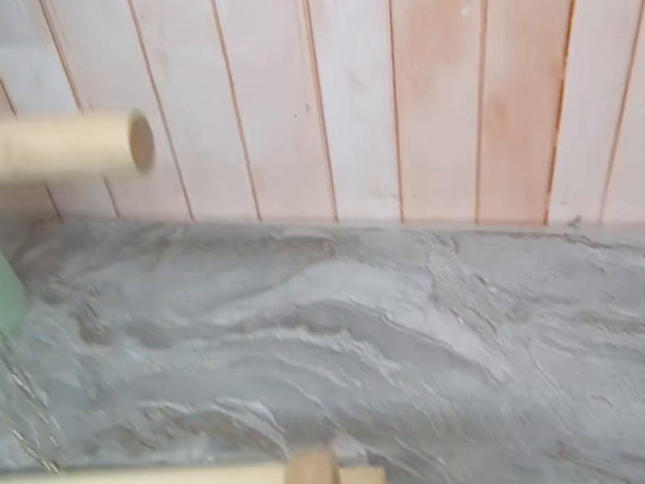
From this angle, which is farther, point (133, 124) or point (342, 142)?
point (342, 142)

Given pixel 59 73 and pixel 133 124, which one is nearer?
pixel 133 124

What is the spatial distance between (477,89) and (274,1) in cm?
17.3

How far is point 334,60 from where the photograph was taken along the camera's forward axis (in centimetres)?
50.8

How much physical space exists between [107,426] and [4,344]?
0.13 meters

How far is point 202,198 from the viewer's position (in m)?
0.61

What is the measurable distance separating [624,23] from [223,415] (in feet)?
1.30

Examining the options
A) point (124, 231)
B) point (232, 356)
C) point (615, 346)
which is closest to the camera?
point (615, 346)

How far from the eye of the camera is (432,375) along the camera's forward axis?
1.369 ft

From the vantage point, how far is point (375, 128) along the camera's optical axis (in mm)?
530

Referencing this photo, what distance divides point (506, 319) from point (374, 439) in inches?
5.45

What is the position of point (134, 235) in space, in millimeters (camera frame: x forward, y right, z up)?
(604, -170, 4)

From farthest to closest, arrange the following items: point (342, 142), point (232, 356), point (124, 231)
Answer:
1. point (124, 231)
2. point (342, 142)
3. point (232, 356)

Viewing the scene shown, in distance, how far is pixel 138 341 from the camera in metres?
0.49

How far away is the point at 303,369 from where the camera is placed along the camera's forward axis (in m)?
0.44

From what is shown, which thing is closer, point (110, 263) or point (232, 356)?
point (232, 356)

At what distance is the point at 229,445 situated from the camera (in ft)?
1.32

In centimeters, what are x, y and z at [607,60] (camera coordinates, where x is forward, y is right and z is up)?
(44.7, 22.4, 13.2)

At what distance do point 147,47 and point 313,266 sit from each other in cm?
21.8

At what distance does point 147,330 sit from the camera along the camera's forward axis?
0.50 metres

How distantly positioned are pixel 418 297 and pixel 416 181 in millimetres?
115

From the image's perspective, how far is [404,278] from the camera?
498mm

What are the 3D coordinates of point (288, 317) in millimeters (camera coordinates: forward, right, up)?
(486, -25, -57)
